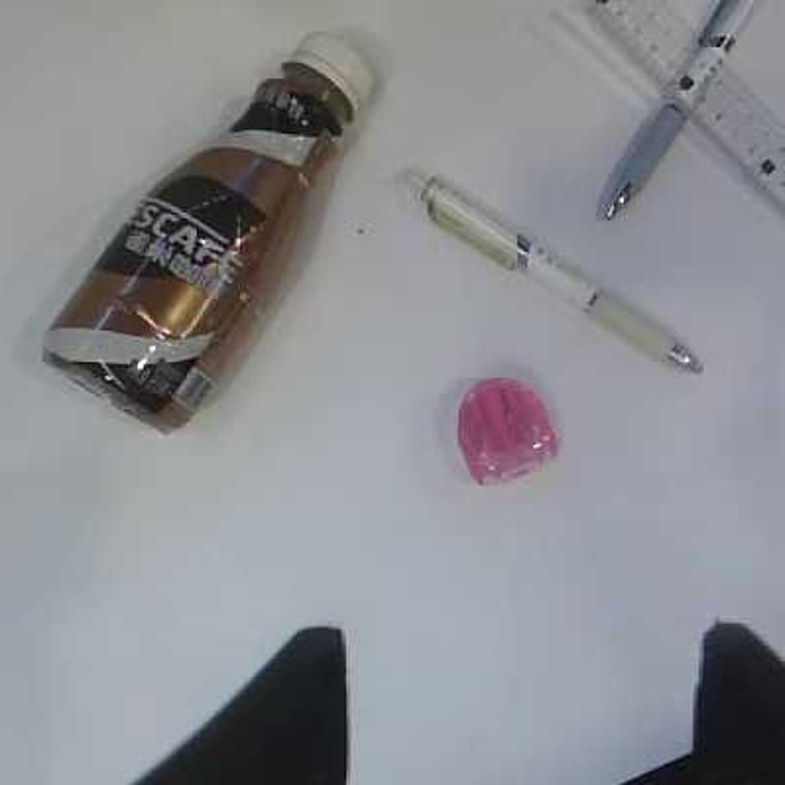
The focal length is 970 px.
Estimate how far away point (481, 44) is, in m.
0.422
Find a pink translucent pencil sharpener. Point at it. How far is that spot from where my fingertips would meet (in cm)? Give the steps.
Where the fingertips would meet: at (521, 694), depth ≈ 12.0 cm
Pink translucent pencil sharpener: at (512, 425), depth ≈ 38.8 cm
Ahead = object depth − fingertip depth = 38.8 − 12.0 = 26.8 cm
Right of the fingertips ≈ 0.1 cm
Down from the fingertips ≈ -3.7 cm
Straight-line distance = √(ahead² + right² + down²) = √(26.8² + 0.1² + (-3.7)²) = 27.1 cm
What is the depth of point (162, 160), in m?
0.408
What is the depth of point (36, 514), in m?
0.388
